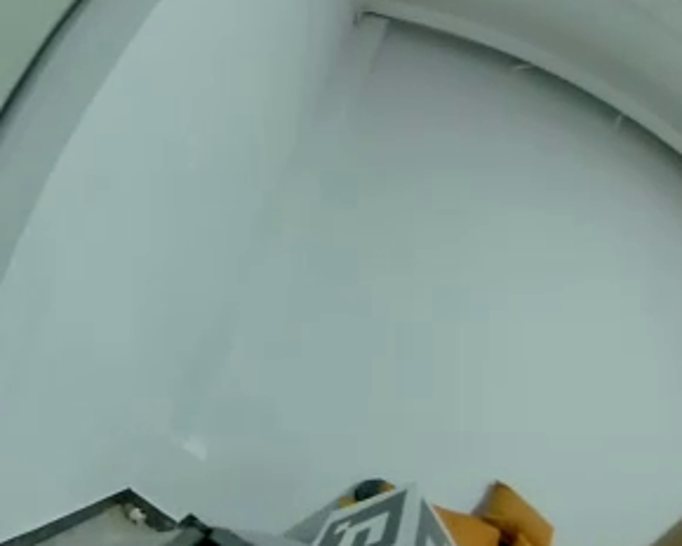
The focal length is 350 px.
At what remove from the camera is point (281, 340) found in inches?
54.78

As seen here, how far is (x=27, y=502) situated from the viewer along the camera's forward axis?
21.00 inches

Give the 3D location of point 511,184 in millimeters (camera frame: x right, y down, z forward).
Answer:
(757, -397, 1655)

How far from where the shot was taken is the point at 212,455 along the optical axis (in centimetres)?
123.3

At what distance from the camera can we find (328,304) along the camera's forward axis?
144.5 centimetres

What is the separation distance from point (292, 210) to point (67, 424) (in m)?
1.206

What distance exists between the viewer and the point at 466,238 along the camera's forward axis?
1561mm

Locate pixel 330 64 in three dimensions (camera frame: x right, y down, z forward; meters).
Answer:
(0.001, -0.981, 1.683)

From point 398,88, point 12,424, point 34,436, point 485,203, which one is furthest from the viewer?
point 398,88

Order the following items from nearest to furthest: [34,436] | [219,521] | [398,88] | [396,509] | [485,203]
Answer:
[396,509] < [34,436] < [219,521] < [485,203] < [398,88]

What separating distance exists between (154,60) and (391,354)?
3.957 feet

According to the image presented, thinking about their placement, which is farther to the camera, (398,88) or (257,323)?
(398,88)

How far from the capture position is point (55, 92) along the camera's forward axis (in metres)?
0.510

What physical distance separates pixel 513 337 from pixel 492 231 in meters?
0.434

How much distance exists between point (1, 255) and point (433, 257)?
4.718ft

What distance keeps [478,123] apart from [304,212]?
0.939 meters

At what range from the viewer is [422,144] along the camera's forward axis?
5.544 feet

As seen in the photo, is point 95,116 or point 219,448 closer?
point 95,116

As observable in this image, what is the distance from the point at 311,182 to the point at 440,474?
50.97 inches

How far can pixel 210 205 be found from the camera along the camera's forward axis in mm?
1042

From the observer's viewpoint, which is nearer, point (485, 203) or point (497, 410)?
point (497, 410)

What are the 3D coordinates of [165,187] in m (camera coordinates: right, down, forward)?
(-0.401, -0.223, 0.791)

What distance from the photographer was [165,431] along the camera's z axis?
1.237 meters
